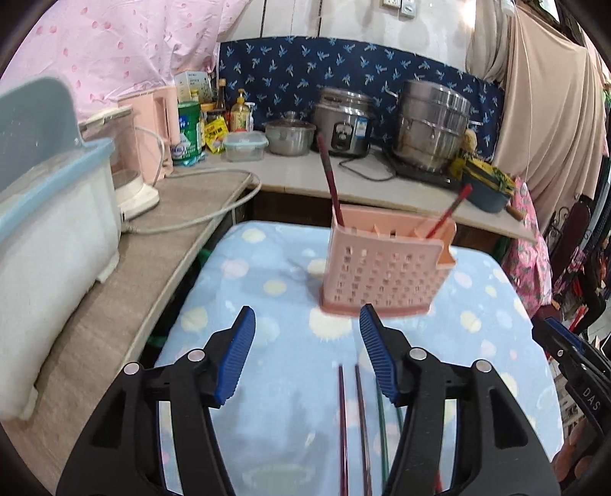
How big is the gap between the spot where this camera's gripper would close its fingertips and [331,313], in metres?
0.218

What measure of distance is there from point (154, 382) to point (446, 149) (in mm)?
898

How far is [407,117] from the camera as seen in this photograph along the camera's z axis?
2.185 feet

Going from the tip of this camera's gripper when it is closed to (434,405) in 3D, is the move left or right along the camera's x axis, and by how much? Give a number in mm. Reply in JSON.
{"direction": "right", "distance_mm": 37}

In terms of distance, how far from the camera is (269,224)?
50.6cm

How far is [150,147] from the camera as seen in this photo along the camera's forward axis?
0.441m

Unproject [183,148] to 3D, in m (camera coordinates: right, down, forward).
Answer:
(-0.379, -0.304, 0.609)

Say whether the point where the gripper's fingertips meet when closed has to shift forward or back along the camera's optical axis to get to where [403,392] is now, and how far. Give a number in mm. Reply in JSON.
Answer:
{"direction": "back", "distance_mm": 70}

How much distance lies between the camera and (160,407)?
189 millimetres

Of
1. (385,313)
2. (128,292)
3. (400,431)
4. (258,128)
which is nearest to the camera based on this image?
(400,431)

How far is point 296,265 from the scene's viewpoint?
411 millimetres

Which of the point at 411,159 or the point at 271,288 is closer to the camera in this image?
the point at 271,288

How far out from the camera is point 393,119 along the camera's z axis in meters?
0.969

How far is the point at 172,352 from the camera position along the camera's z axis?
0.253m

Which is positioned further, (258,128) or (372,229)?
(258,128)

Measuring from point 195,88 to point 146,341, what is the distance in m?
0.991

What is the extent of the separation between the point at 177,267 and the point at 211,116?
2.412 ft

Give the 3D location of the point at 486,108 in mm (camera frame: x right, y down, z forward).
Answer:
(873, -673, 734)

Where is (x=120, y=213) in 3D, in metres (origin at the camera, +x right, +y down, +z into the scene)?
(-0.333, -0.062, 0.321)

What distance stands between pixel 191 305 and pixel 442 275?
1.217 ft

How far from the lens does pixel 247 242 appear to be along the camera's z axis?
1.482ft

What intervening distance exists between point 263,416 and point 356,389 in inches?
4.54

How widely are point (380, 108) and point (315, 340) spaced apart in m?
1.069

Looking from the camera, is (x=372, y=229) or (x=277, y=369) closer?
(x=277, y=369)

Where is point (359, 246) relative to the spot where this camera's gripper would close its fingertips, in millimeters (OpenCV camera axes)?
(60, -36, 130)

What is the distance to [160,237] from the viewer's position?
13.23 inches

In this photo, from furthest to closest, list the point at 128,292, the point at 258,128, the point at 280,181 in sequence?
1. the point at 258,128
2. the point at 280,181
3. the point at 128,292
